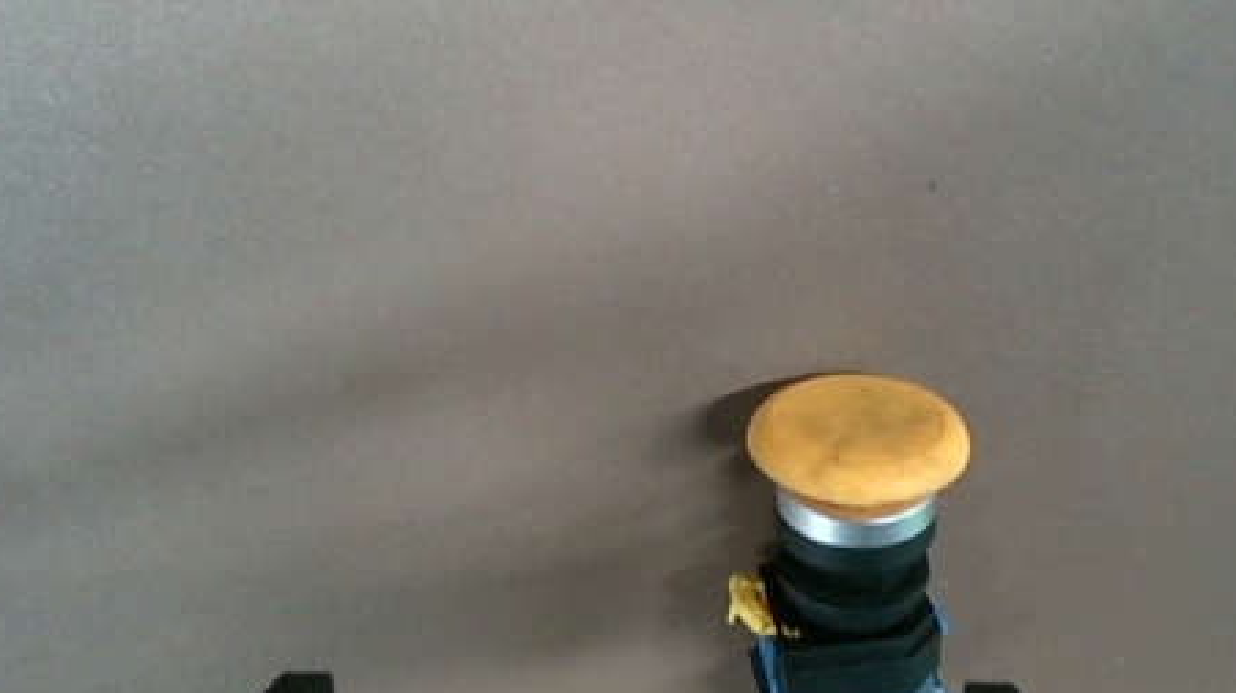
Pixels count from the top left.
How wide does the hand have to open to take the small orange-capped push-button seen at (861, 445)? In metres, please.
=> 0.037 metres
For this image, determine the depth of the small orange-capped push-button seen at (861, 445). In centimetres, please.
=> 18.0 centimetres
